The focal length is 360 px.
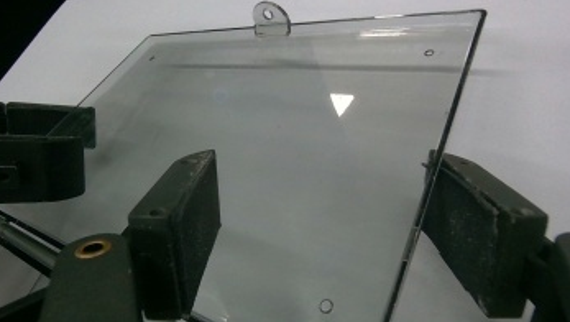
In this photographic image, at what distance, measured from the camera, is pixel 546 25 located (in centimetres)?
13.3

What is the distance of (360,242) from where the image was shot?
0.120 meters

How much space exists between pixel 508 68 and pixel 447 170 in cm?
7.6

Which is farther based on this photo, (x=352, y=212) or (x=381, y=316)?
(x=352, y=212)

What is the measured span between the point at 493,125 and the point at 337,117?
60 millimetres

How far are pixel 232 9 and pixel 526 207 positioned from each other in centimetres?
23.2

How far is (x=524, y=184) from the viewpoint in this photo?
10.8 centimetres

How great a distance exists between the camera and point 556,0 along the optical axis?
5.39 inches

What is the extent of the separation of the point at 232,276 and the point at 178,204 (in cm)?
7.4

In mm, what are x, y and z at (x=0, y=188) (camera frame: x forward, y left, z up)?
(112, 86, -8)

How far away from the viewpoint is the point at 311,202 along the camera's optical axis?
13.7 centimetres

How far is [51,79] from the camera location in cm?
33.0

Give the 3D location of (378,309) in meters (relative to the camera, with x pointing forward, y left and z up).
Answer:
(0.107, -0.029, -0.046)

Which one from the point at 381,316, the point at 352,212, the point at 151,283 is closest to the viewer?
the point at 151,283

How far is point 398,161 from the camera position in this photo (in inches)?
5.13

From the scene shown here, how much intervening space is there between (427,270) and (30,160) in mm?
126

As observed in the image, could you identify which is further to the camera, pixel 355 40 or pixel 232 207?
pixel 355 40

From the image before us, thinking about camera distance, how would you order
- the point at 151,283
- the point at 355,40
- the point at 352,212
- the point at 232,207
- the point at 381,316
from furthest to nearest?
1. the point at 355,40
2. the point at 232,207
3. the point at 352,212
4. the point at 381,316
5. the point at 151,283

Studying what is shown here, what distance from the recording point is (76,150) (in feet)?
0.412

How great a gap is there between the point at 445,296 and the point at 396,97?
8.0 centimetres

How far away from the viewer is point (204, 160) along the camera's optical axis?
0.092 meters

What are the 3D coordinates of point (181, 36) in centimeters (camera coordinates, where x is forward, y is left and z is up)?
(26.1, 7.4, 8.9)

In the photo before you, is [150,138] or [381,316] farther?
[150,138]
